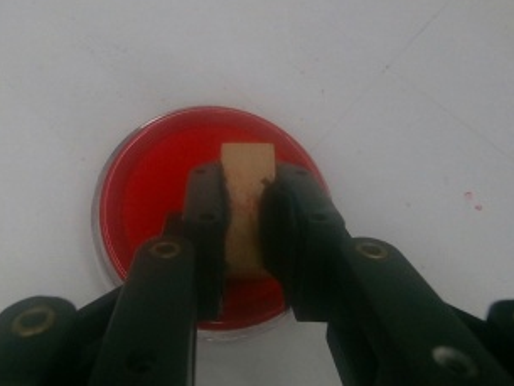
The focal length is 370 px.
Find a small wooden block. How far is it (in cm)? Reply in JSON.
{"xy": [248, 157], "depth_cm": 9.6}
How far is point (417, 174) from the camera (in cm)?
15.3
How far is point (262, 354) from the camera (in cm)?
11.8
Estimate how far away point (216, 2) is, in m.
0.175
